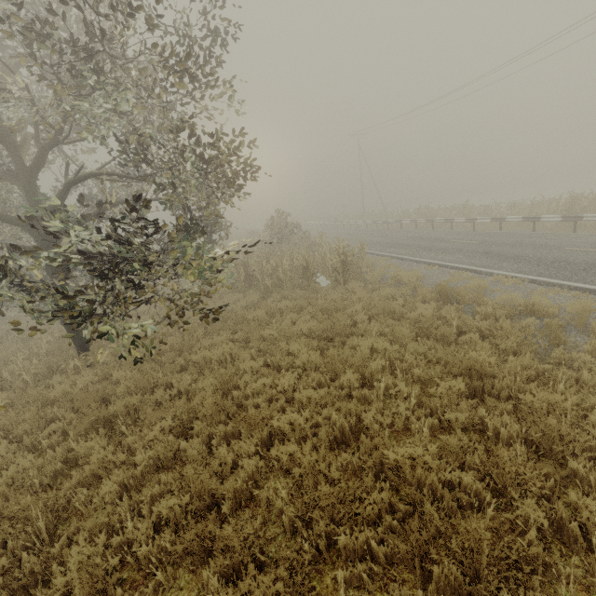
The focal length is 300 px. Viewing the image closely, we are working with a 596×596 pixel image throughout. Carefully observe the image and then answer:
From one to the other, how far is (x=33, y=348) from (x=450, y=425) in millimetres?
12898

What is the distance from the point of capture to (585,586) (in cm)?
279

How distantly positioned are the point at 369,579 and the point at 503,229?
21.8 metres

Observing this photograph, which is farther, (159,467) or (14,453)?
(14,453)

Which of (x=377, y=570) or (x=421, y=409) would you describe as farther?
(x=421, y=409)

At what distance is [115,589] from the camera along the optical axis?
332 cm

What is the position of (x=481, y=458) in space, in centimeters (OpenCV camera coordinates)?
(238, 208, 386)

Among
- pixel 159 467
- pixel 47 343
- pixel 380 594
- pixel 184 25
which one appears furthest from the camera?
pixel 47 343

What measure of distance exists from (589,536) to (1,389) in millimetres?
12219

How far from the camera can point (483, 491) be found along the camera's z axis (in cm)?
350

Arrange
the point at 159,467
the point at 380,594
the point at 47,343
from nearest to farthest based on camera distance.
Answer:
the point at 380,594 < the point at 159,467 < the point at 47,343

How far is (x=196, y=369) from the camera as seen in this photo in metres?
7.72

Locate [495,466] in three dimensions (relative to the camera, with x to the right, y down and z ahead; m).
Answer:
(2.36, 2.01, 3.56)

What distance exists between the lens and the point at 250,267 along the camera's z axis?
1502 centimetres

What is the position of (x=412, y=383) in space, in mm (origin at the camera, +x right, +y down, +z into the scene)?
(2301, 1719, 6012)

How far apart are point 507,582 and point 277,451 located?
2.81 m

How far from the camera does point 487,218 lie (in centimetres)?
1902

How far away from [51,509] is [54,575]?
1592 millimetres

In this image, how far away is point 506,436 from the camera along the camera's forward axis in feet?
13.3

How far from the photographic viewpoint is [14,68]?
8602mm

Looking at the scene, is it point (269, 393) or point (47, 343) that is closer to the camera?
point (269, 393)

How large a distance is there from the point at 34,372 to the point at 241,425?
7693 millimetres

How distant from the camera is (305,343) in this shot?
7.34 metres
